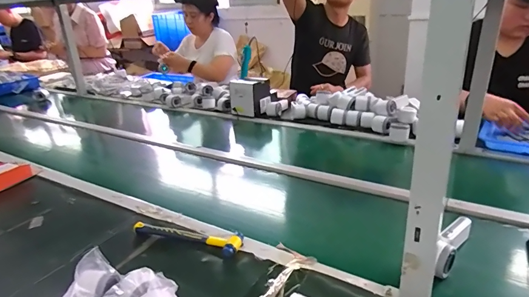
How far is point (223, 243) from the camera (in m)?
0.734
